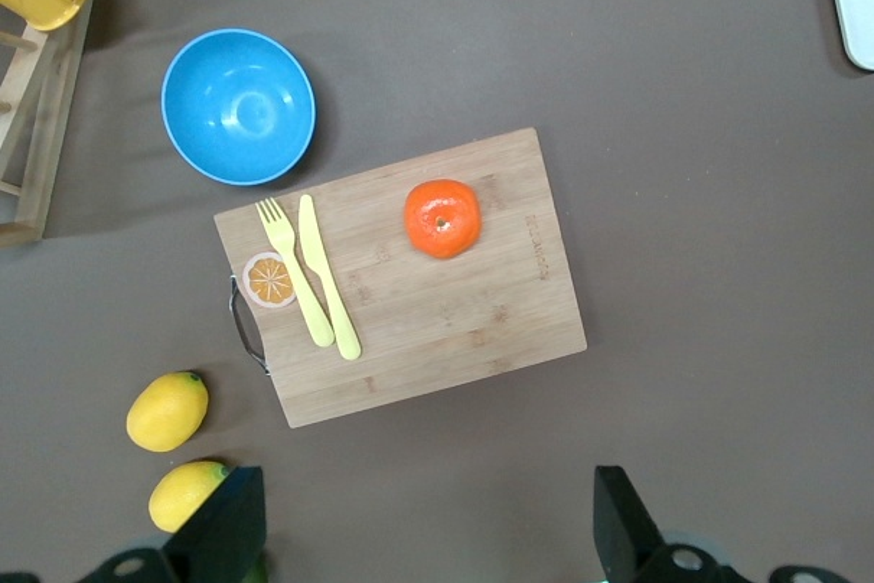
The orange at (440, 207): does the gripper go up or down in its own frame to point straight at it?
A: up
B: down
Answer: A
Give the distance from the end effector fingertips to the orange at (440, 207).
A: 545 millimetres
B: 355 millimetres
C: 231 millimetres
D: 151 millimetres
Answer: B
